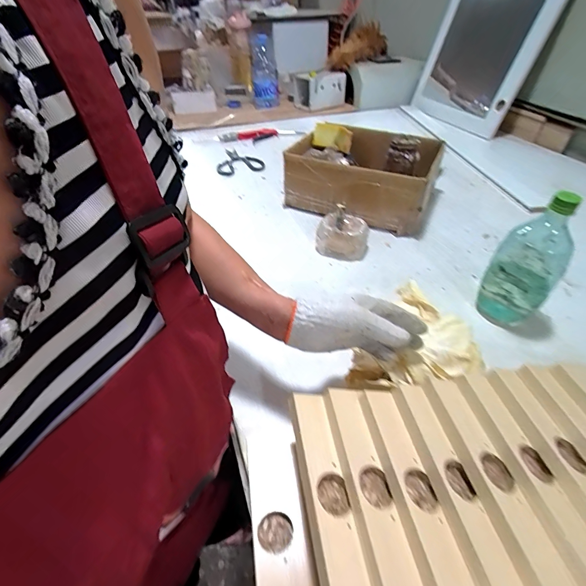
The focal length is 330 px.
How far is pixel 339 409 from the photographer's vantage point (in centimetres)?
34.3

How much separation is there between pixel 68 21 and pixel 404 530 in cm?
38.5

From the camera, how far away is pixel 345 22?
6.591 feet

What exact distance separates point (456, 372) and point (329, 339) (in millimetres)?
180

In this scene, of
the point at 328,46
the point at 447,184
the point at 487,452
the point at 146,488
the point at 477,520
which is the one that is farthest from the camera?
the point at 328,46

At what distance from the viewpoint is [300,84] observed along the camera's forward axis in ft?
4.738

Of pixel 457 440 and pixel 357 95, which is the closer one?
pixel 457 440

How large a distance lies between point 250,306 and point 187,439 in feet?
0.557

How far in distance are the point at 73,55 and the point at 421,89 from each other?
5.475ft

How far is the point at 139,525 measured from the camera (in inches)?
7.86

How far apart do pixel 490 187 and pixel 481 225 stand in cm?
23.2

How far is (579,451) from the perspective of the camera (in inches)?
12.61

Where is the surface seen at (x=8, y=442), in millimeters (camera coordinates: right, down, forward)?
(-120, 63, 141)

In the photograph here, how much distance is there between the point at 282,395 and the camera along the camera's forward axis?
0.450 meters

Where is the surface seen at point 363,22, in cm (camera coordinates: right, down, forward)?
(37.7, -143.6, 177.2)

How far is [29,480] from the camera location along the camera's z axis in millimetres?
152

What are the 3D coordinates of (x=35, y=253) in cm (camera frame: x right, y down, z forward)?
(-9.8, -1.5, 12.7)

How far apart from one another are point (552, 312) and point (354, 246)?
353 millimetres

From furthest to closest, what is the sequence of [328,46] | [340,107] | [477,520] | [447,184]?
1. [328,46]
2. [340,107]
3. [447,184]
4. [477,520]

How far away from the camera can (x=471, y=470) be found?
0.995 ft

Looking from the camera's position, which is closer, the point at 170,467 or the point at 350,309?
the point at 170,467

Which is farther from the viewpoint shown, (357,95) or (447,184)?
(357,95)

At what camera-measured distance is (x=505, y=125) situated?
4.183 ft
